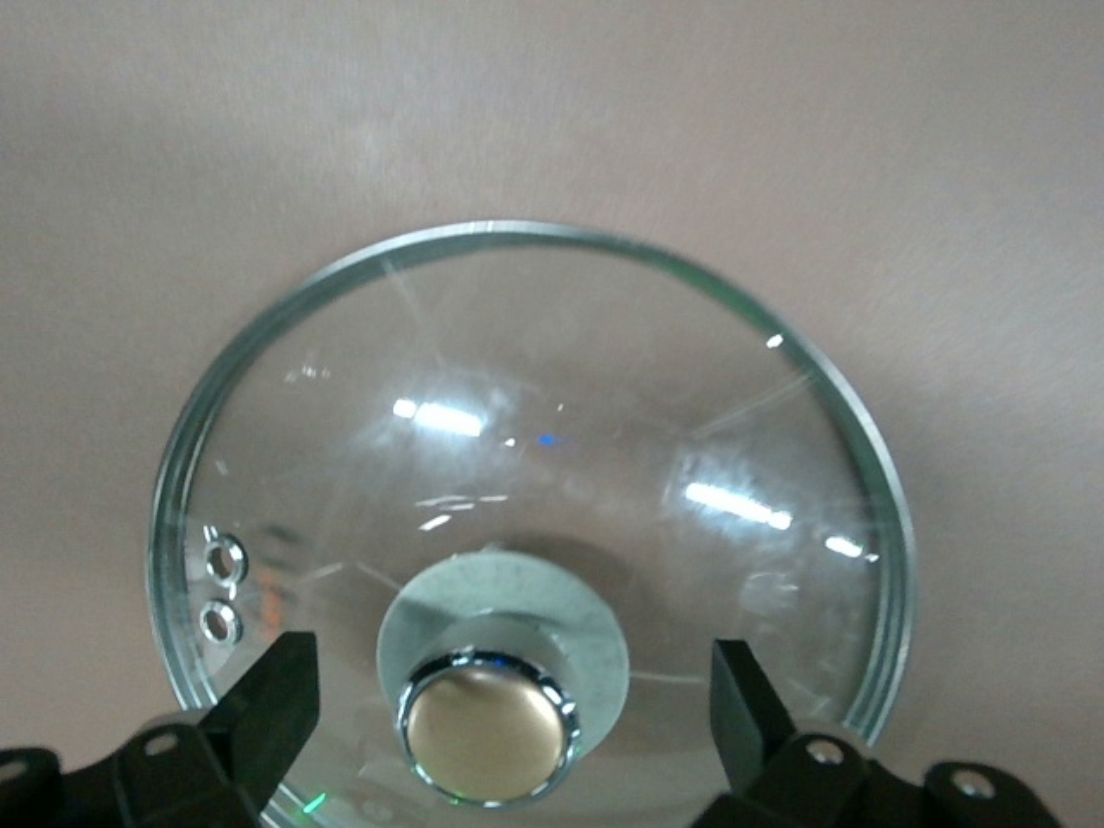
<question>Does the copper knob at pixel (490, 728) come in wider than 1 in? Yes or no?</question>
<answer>Yes.</answer>
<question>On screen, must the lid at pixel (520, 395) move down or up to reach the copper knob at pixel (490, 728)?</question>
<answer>Down.</answer>
